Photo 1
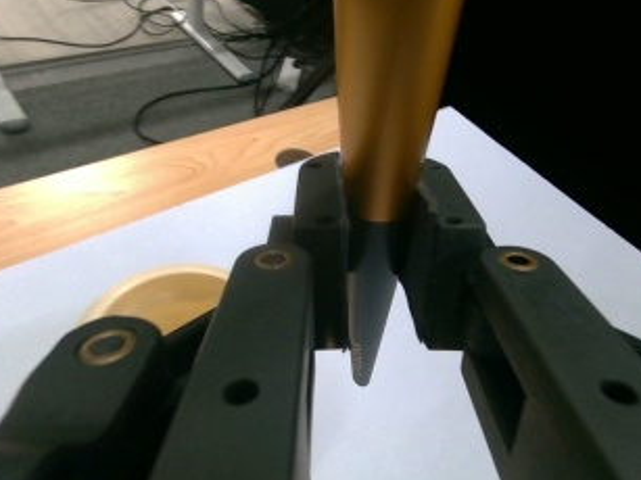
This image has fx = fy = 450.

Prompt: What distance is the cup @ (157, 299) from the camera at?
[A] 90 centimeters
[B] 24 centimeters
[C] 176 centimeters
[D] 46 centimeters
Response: [B] 24 centimeters

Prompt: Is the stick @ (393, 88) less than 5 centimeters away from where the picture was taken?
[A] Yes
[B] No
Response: [B] No

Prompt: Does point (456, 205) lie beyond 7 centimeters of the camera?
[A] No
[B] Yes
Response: [B] Yes

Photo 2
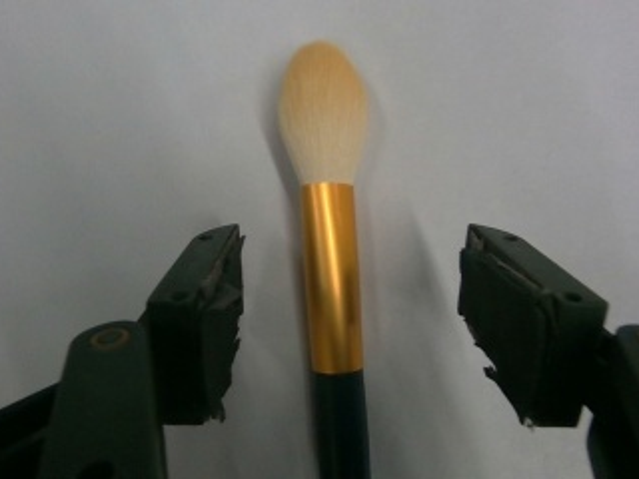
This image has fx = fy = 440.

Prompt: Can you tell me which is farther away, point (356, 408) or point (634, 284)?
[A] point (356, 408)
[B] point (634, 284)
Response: [B] point (634, 284)

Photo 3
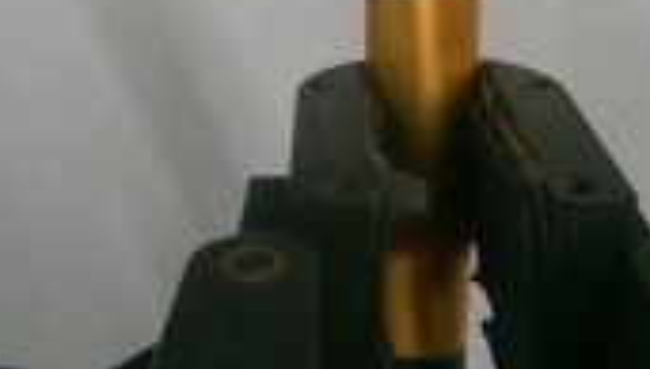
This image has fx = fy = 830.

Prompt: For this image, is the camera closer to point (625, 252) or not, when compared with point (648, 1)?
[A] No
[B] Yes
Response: [B] Yes

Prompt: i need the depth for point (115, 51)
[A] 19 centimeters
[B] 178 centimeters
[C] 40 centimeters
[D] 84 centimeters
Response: [A] 19 centimeters

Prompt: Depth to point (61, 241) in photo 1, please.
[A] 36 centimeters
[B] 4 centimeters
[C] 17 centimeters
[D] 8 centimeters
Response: [A] 36 centimeters

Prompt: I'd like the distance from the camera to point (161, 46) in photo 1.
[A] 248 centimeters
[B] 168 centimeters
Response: [B] 168 centimeters

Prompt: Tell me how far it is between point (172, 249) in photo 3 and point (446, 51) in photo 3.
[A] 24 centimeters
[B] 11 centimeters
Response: [B] 11 centimeters

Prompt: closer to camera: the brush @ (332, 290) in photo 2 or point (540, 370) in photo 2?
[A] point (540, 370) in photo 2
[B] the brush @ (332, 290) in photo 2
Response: [A] point (540, 370) in photo 2

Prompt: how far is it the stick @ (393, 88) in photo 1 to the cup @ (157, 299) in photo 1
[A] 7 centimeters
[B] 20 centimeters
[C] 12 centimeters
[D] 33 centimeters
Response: [B] 20 centimeters

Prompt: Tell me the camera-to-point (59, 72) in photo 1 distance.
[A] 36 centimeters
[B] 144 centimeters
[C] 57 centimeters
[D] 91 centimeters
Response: [B] 144 centimeters

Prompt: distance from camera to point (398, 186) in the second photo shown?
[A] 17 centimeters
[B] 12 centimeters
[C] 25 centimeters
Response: [B] 12 centimeters

